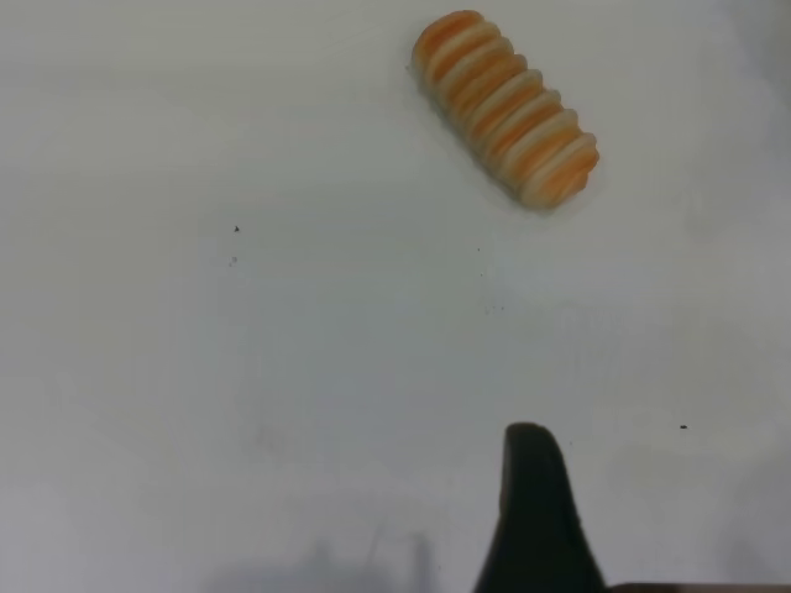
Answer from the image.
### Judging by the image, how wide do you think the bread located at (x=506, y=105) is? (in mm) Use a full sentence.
The breadth of the bread located at (x=506, y=105) is about 62 mm.

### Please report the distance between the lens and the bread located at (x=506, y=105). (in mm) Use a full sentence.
From the viewpoint of this photo, the bread located at (x=506, y=105) is 472 mm away.

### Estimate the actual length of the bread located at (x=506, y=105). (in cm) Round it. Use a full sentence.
Physically, the bread located at (x=506, y=105) is about 15 cm in length.

